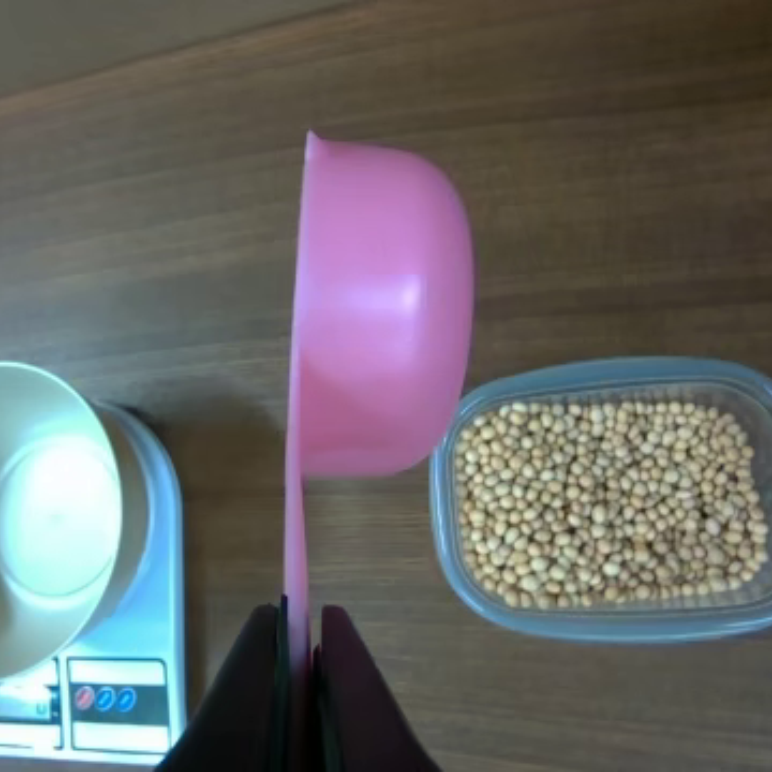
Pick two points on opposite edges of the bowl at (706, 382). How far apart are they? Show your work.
Physical size: about 12.3 cm
Opposite edges: (632, 359), (632, 642)
Apparent size = 642 - 359 = 283 px
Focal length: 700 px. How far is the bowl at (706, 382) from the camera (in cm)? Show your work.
Depth = focal length * physical size / apparent size = 700 * 12.3 / 283 = 30.4 cm
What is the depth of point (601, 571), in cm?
31.6
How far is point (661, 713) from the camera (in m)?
0.345
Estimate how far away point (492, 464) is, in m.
0.327
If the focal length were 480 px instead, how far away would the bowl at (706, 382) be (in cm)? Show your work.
Depth = focal length * physical size / apparent size = 480 * 12.3 / 283 = 20.9 cm
